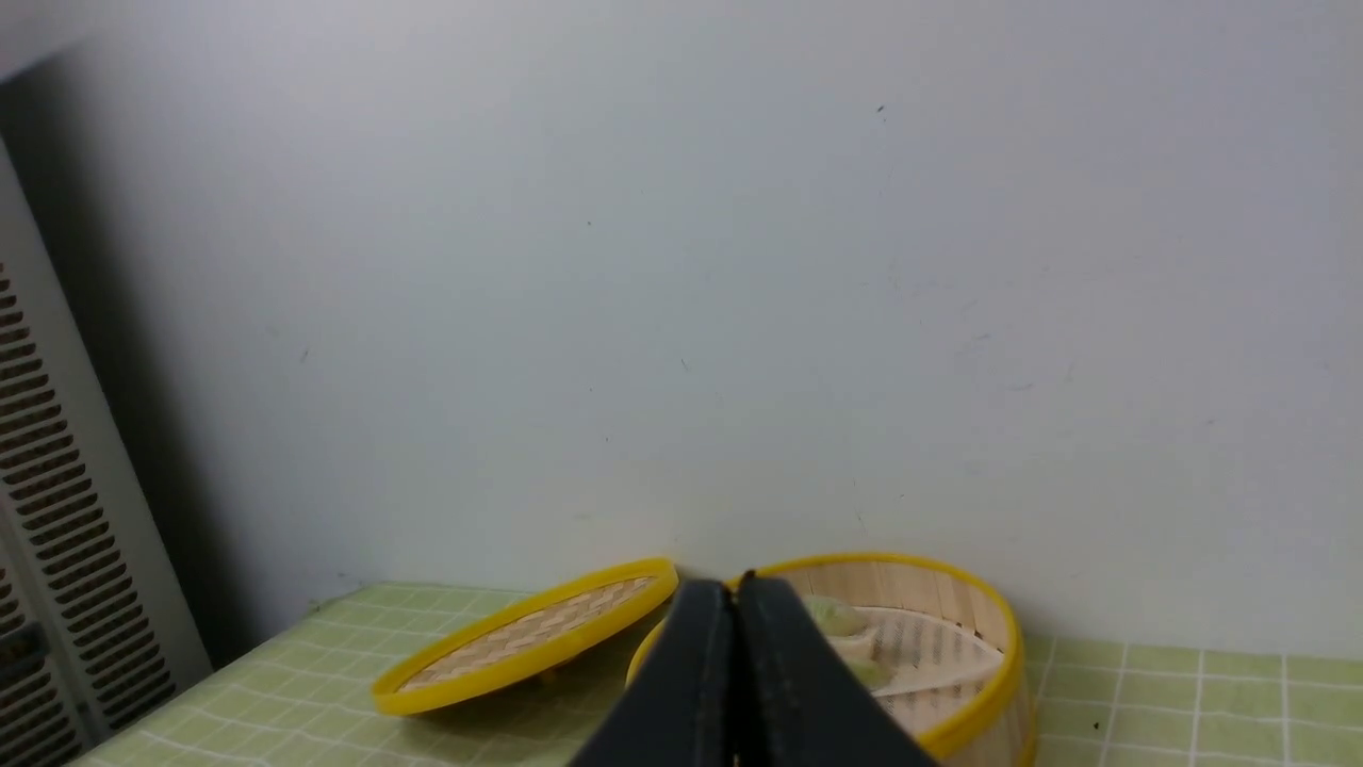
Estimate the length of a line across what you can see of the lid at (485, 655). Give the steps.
True size ≈ 24.8 cm
Edge pixels: (375, 701), (677, 577)
Size in the image = √((677 − 375)² + (701 − 577)²) = 326 px
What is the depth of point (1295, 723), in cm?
57.5
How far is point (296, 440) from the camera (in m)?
1.112
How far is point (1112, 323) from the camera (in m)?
0.625
